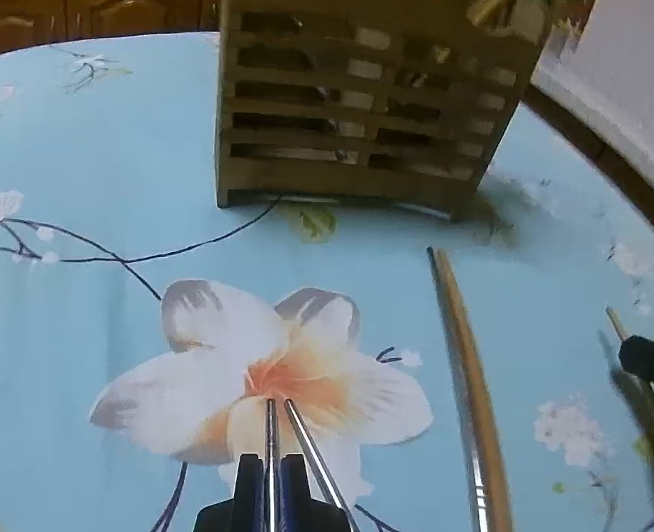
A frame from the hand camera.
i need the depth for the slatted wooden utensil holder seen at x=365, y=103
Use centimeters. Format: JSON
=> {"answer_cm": 21}
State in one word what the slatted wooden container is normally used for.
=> Storage
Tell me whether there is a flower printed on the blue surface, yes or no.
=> Yes, there is.
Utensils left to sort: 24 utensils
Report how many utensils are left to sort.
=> There are 24 utensils left to sort.
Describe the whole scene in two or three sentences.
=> A slatted wooden holder stands on a surface covered with a light blue floral cloth, with a large white and orange flower printed in front of it. A pair of thin metal gripper tips points in from the bottom edge, and a long, thin wooden and metallic item lies to the right. Brown wooden panels are visible in the top left corner.
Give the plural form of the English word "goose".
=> Geese
